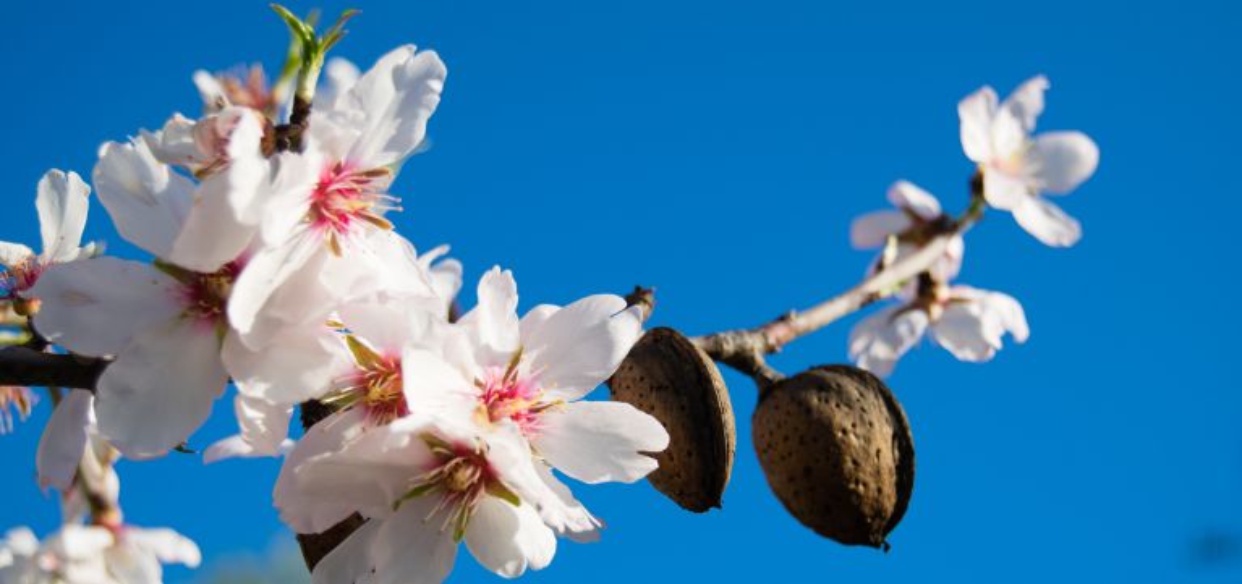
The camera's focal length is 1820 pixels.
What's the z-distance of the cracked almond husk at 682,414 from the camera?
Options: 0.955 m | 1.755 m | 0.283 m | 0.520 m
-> 0.283 m
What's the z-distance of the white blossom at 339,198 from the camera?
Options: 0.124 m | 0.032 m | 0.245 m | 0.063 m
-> 0.245 m
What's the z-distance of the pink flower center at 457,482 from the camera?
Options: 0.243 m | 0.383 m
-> 0.243 m
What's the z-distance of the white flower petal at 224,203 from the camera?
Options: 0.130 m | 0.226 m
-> 0.226 m
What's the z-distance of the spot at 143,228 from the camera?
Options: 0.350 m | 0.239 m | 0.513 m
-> 0.239 m
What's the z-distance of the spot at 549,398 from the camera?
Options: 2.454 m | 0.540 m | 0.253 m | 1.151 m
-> 0.253 m
